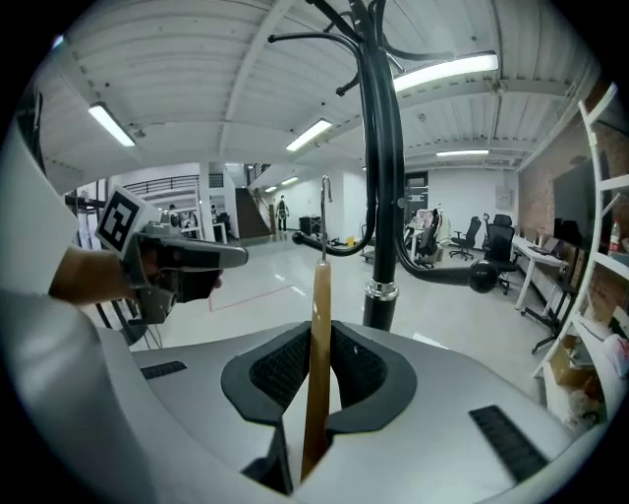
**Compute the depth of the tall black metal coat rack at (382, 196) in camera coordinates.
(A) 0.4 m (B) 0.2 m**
(B) 0.2 m

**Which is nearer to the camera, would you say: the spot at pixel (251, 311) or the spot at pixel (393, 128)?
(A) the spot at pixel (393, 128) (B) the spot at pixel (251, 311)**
(A) the spot at pixel (393, 128)

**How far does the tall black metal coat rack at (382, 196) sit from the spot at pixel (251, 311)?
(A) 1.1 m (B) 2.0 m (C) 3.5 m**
(B) 2.0 m

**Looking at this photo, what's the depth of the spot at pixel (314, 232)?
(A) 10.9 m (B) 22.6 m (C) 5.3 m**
(C) 5.3 m

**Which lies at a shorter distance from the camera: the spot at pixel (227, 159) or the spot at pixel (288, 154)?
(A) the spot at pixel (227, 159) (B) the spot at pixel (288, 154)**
(A) the spot at pixel (227, 159)

